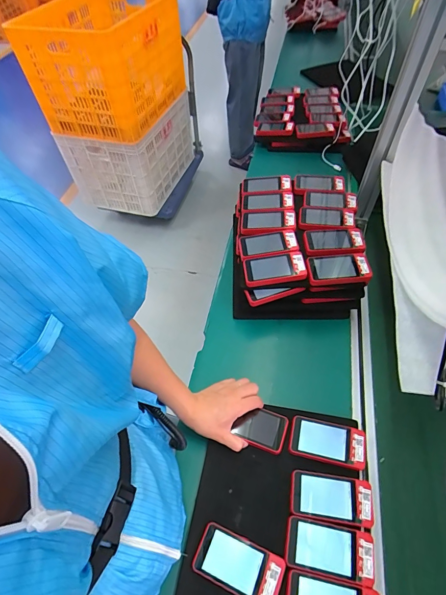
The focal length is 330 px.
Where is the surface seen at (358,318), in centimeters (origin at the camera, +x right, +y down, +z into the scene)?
(29.4, 4.8, 71.1)

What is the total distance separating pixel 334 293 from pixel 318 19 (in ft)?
6.106

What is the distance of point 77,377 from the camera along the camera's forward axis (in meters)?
0.262

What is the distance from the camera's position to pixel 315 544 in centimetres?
45.4

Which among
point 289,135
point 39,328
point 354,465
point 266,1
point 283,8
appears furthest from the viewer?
point 283,8

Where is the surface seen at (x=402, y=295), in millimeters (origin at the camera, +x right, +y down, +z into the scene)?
(308, -3, 562)

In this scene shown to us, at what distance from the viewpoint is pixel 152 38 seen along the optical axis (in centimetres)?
141.7

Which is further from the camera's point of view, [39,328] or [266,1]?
[266,1]

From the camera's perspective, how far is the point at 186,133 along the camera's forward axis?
196.5 cm

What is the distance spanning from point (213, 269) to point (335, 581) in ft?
4.941

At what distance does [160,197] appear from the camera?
1825mm

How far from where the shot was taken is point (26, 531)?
6.77 inches

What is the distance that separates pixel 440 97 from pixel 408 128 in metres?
1.026

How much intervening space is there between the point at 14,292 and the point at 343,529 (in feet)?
1.706

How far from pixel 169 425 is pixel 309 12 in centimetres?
215.0

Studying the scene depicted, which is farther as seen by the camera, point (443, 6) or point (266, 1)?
point (266, 1)

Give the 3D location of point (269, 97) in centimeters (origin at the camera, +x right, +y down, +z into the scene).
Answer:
(17.4, -73.9, 126.1)

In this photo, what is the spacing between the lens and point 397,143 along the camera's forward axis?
27.35 inches

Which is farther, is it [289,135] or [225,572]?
[289,135]

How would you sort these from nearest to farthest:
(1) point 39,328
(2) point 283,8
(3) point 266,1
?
(1) point 39,328 → (3) point 266,1 → (2) point 283,8

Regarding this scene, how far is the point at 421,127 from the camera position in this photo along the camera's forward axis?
0.703m

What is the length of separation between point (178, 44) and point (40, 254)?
5.772 ft

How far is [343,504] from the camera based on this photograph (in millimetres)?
481
